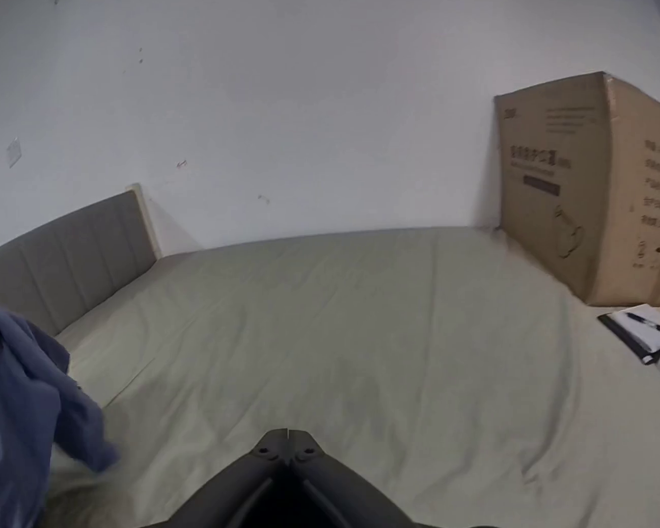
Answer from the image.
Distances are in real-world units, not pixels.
Operator: How far do you reckon the spot at [207, 191] is from the spot at [364, 154]?
Robot: About 65.4 cm apart.
Operator: Out of the spot at [224, 357] and the spot at [207, 191], which is closer in?
Robot: Pretty sure it's the spot at [224, 357].
Operator: Is the spot at [364, 154] less than 60 cm out from the lens? (yes/no)
Robot: no
Operator: Report the point-to-point distance between the spot at [224, 357] and the spot at [361, 174].
Robot: Estimated: 83.1 cm.
